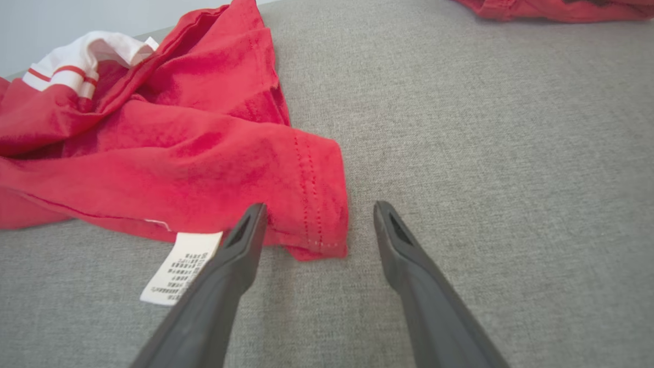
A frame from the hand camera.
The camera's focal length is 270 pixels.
nearer to lens (the spot at pixel (94, 235) / the spot at pixel (112, 89))	spot at pixel (94, 235)
estimated depth of the spot at pixel (29, 272) (m)	0.138
lens-to-spot at pixel (197, 93) distance (m)	0.188
nearest pick (the spot at pixel (287, 218), the spot at pixel (245, 122))	spot at pixel (287, 218)
measured distance the spot at pixel (287, 218) to the spot at pixel (29, 272) (m)	0.155
the spot at pixel (487, 190) depth from viewpoint (m)	0.123
